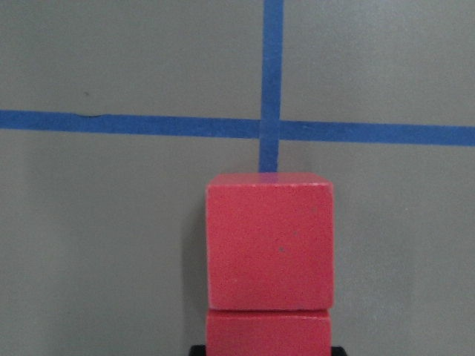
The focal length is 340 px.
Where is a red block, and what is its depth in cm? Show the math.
Pixel: (234, 333)
Edge pixels: (206, 333), (330, 333)
Size in the image = 330 - 206 = 124 px
Real size ≈ 4.9 cm
Depth = focal length × real size / size in the image = 340 × 4.9 / 124 = 13.4 cm
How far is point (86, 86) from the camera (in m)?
0.181
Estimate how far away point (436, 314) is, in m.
0.184
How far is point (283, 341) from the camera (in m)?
0.135
